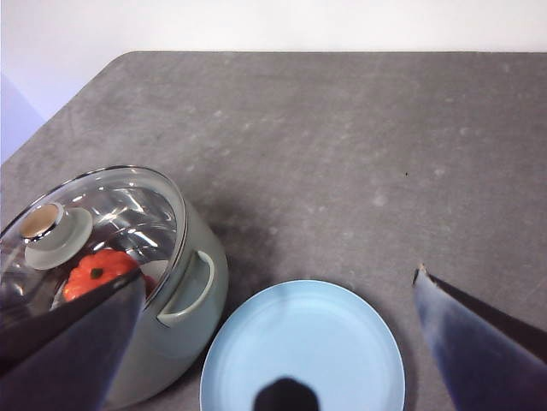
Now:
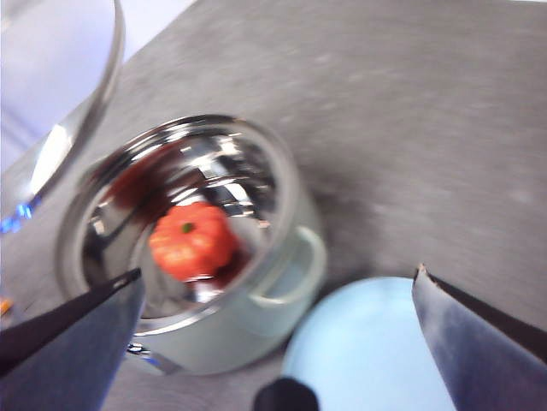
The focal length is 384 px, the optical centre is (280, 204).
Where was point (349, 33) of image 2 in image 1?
[237, 90]
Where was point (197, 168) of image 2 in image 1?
[105, 223]
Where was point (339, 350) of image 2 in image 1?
[250, 356]
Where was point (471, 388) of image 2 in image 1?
on the gripper
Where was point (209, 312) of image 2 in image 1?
hidden
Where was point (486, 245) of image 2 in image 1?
[357, 244]
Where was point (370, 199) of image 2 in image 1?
[265, 225]
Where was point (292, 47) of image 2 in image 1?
[190, 106]
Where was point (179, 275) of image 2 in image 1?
hidden
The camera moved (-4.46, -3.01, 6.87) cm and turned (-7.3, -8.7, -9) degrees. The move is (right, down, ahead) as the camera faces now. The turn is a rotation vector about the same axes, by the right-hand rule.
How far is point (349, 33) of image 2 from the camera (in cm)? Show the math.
In image 1: (237, 90)
Lens distortion: small
Without the rotation = (237, 90) rotated by (7.3, 8.7, 9) degrees = (318, 34)
Disparity in x = 318 - 349 = -31 px
Pixels from centre = 318 - 280 = 38 px
Depth = (focal length * move right - pixels from centre * move ahead) / disparity = (384 * (-4.46) - 38 * 6.87) / (-31) = (-1712.64 - 261.06) / (-31) = -1973.7 / (-31) = 63.7 cm
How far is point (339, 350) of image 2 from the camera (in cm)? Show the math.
In image 1: (250, 356)
Lens distortion: small
Without the rotation = (250, 356) rotated by (7.3, 8.7, 9) degrees = (290, 300)
Disparity in y = 300 - 350 = -50 px
Pixels from centre = 300 - 204 = 96 px
Depth = (focal length * move down - pixels from centre * move ahead) / disparity = (384 * (-3.01) - 96 * 6.87) / (-50) = (-1155.84 - 659.52) / (-50) = -1815.36 / (-50) = 36.3 cm
